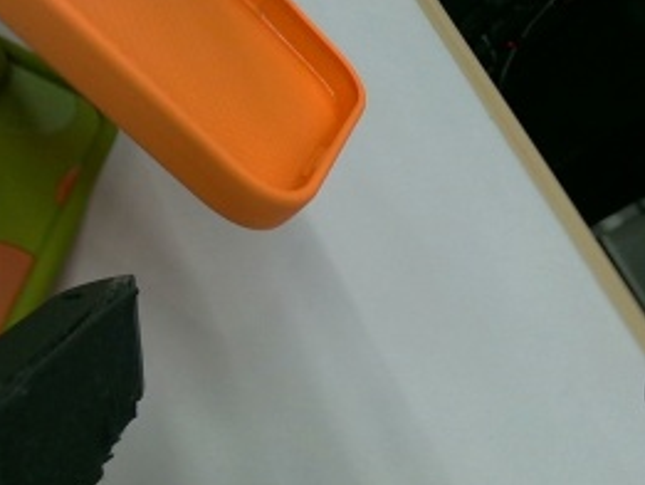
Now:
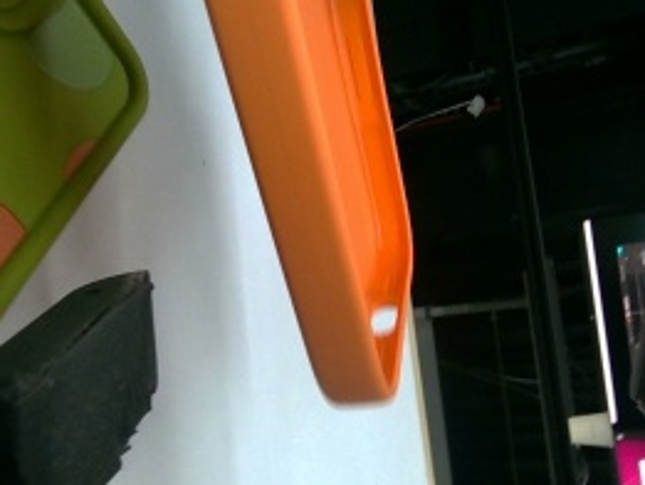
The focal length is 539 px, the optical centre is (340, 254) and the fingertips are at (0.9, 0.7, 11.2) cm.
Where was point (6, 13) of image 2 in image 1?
out of view
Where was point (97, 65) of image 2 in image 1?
[64, 107]
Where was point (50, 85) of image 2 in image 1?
[23, 139]
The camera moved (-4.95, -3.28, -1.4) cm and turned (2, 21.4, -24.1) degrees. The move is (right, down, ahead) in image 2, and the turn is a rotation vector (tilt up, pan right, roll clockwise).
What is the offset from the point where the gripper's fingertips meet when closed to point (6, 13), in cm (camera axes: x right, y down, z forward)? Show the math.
Match in image 1: out of view, so can't triangulate
Depth ≈ 11.7 cm
Right of the camera = (x − centre x) × depth ÷ focal length = (6 − 340) × 11.7 ÷ 539 = -7.3 cm
Down from the camera = (y − centre y) × depth ÷ focal length = (13 − 254) × 11.7 ÷ 539 = -5.2 cm
From the fingertips = (right, down, depth) − fingertips = (-7.3, -5.2, 11.7) − (0.9, 0.7, 11.2) = (-8.2, -5.9, 0.5) cm
Between the fingers? no
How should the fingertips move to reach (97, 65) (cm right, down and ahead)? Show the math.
Match in image 1: (64, 107)
Lens distortion: small
Corrected for the turn = (64, 107) rotated by (-2, -21.4, 24.1) degrees = (-133, -90)
Parallax in x = -133 − 97 = -230 px
Pixels from centre = -133 − 340 = -473 px
Depth = (focal length × move right − pixels from centre × move ahead) ÷ parallax = (539 × (-4.95) − (-473) × (-1.4)) ÷ (-230) = (-2668.05 − 662.2) ÷ (-230) = -3330.25 ÷ (-230) = 14.5 cm
Right of the camera = (x − centre x) × depth ÷ focal length = (97 − 340) × 14.5 ÷ 539 = -6.5 cm
Down from the camera = (y − centre y) × depth ÷ focal length = (65 − 254) × 14.5 ÷ 539 = -5.1 cm
From the fingertips = (right, down, depth) − fingertips = (-6.5, -5.1, 14.5) − (0.9, 0.7, 11.2) = (-7.4, -5.8, 3.3) cm
Between the fingers? no
